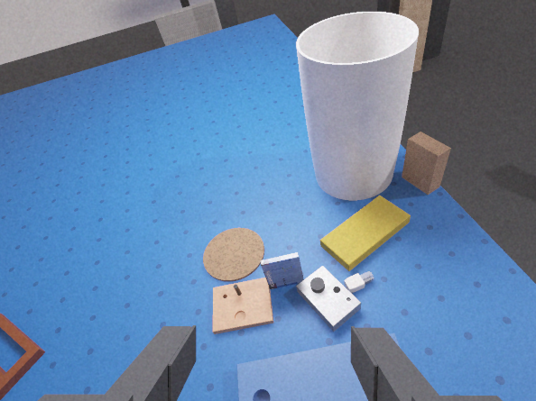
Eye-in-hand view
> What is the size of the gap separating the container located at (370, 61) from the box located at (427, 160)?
roughly 0.9 cm
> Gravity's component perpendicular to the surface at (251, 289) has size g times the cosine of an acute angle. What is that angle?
roughly 0 deg
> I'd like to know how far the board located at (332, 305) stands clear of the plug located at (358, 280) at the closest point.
roughly 0.4 cm
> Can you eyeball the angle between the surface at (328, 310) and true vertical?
roughly 90 deg
